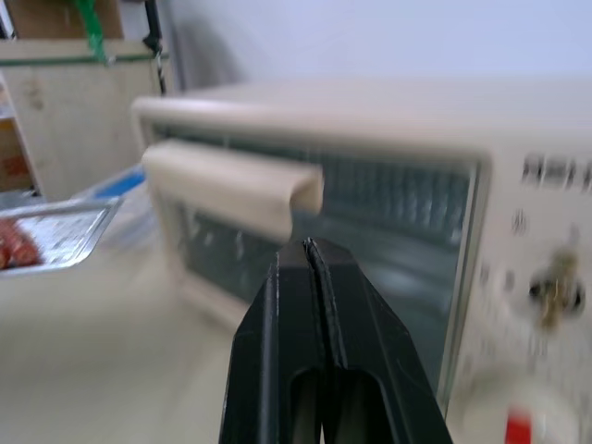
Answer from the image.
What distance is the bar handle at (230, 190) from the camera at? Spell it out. Nineteen centimetres
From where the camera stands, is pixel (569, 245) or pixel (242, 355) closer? Pixel (242, 355)
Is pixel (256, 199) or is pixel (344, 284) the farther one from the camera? Pixel (256, 199)
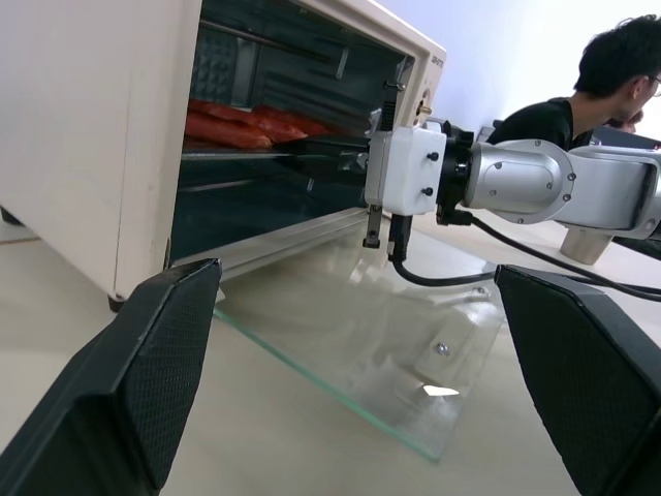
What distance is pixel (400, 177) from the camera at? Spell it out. Twenty-five centimetres
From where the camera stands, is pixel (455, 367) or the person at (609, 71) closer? Pixel (455, 367)
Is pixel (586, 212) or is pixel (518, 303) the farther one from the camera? Pixel (586, 212)
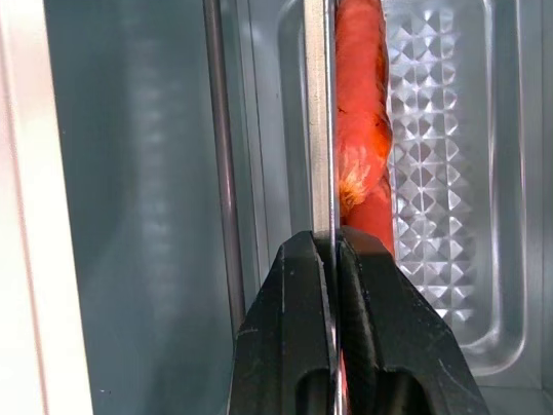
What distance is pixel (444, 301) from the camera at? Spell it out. Twenty-seven centimetres
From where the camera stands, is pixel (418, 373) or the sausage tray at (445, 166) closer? Pixel (418, 373)
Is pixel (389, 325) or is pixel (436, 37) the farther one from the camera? Pixel (436, 37)
